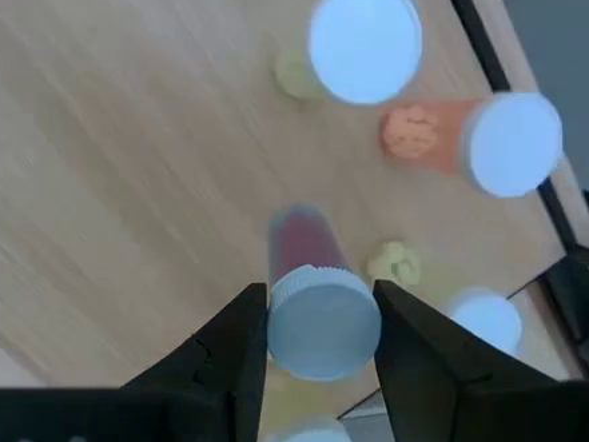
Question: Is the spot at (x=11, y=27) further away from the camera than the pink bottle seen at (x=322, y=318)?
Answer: yes

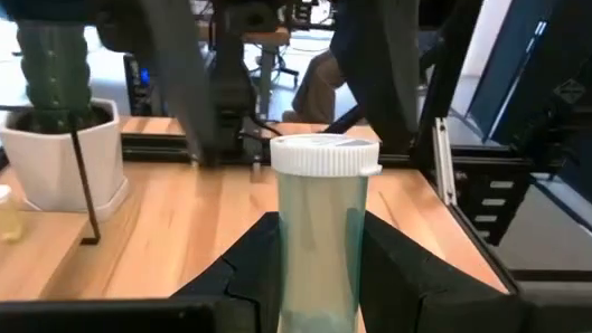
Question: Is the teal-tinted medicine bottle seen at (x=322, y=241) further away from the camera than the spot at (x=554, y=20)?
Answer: no

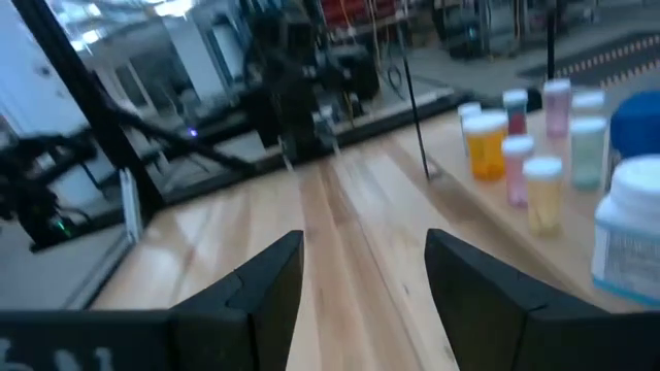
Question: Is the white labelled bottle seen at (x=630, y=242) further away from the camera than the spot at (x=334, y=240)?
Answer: no

